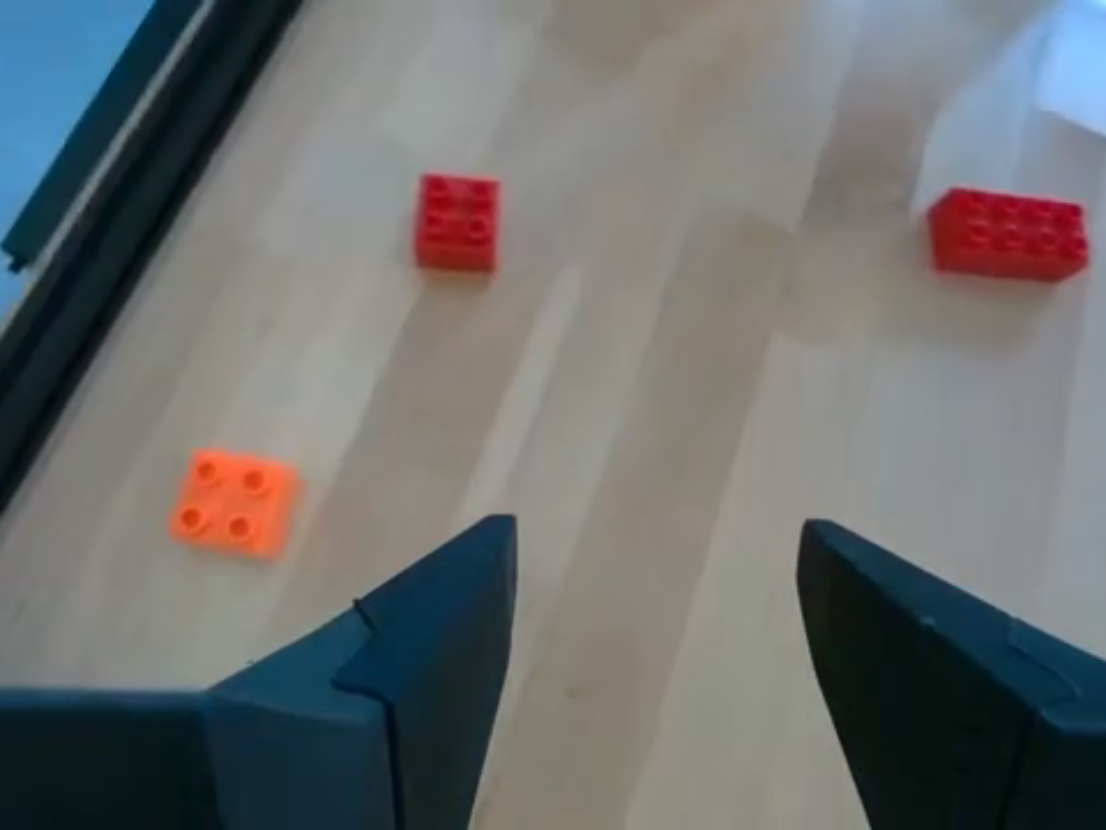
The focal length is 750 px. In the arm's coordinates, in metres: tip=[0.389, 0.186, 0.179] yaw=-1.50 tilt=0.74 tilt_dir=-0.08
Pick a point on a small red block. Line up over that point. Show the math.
Small red block: pixel (457, 224)
Going straight down, the gripper lands at: (557, 655)
Error right in the image ≈ -0.045 m
Error up in the image ≈ 0.160 m
Image right, in the arm's axes = (cos(yaw), sin(yaw)) = (cos(-1.50), sin(-1.50)) = (0.071, -0.997)
Image up, in the arm's axes = (-sin(yaw), cos(yaw)) = (0.997, 0.071)
Move = error right × image right + error up × image up = -0.045 × (0.071, -0.997) + 0.160 × (0.997, 0.071) = (0.156, 0.056) m
Target = tip + move = (0.389, 0.186) + (0.156, 0.056) = (0.545, 0.242) m
Distance to move = √(0.156² + 0.056²) = 0.166 m
Already lined up (within 0.02 m)? 0.166 ≥ 0.02, so no
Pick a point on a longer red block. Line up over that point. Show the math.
Longer red block: pixel (1010, 236)
Going straight down, the gripper lands at: (557, 655)
Error right in the image ≈ 0.198 m
Error up in the image ≈ 0.176 m
Image right, in the arm's axes = (cos(yaw), sin(yaw)) = (cos(-1.50), sin(-1.50)) = (0.071, -0.997)
Image up, in the arm's axes = (-sin(yaw), cos(yaw)) = (0.997, 0.071)
Move = error right × image right + error up × image up = 0.198 × (0.071, -0.997) + 0.176 × (0.997, 0.071) = (0.190, -0.185) m
Target = tip + move = (0.389, 0.186) + (0.190, -0.185) = (0.579, 0.001) m
Distance to move = √(0.190² + (-0.185)²) = 0.265 m
Already lined up (within 0.02 m)? 0.265 ≥ 0.02, so no
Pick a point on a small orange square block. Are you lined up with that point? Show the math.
Small orange square block: pixel (236, 501)
Going straight down, the gripper lands at: (557, 655)
Error right in the image ≈ -0.114 m
Error up in the image ≈ 0.048 m
Image right, in the arm's axes = (cos(yaw), sin(yaw)) = (cos(-1.50), sin(-1.50)) = (0.071, -0.997)
Image up, in the arm's axes = (-sin(yaw), cos(yaw)) = (0.997, 0.071)
Move = error right × image right + error up × image up = -0.114 × (0.071, -0.997) + 0.048 × (0.997, 0.071) = (0.040, 0.117) m
Target = tip + move = (0.389, 0.186) + (0.040, 0.117) = (0.429, 0.303) m
Distance to move = √(0.040² + 0.117²) = 0.124 m
Lined up (within 0.02 m)? 0.124 ≥ 0.02, so no
